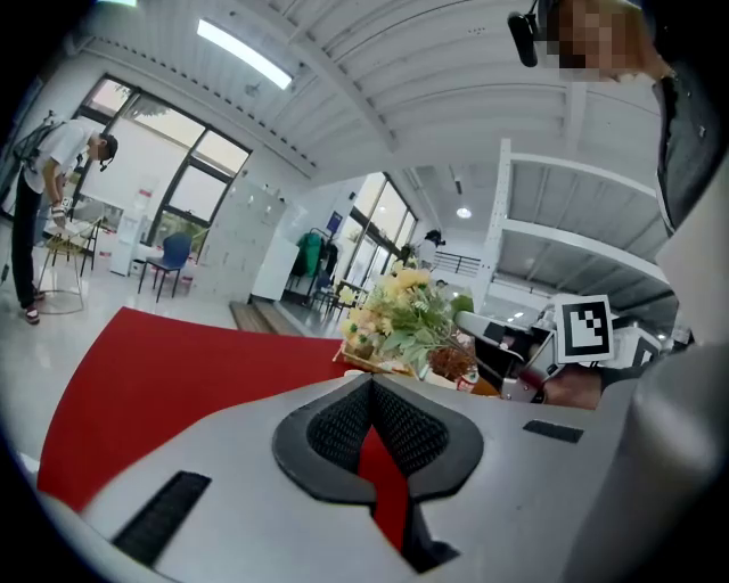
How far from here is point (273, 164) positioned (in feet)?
7.732

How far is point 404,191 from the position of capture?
208.21 inches

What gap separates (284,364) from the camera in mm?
338

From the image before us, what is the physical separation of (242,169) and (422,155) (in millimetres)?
2672

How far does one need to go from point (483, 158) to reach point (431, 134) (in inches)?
24.90

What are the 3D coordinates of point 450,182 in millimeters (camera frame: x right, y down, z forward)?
(2511, -3272, 4437)

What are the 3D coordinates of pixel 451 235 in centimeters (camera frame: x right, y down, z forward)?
(331.6, -218.3, 624.7)

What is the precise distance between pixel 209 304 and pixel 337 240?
9.152 ft

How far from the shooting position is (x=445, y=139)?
1386mm

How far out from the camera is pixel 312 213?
3159mm

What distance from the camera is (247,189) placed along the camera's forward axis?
6.421 feet

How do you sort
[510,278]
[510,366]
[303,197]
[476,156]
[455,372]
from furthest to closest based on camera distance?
[303,197] → [476,156] → [510,278] → [455,372] → [510,366]

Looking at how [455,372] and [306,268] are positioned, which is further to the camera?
[306,268]

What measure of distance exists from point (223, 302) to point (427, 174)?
19.492 ft

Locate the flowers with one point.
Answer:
(403,314)

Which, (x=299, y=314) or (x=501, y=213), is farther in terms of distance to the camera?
(x=299, y=314)

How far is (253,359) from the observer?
0.305 metres

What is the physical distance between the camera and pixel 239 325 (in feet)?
5.481
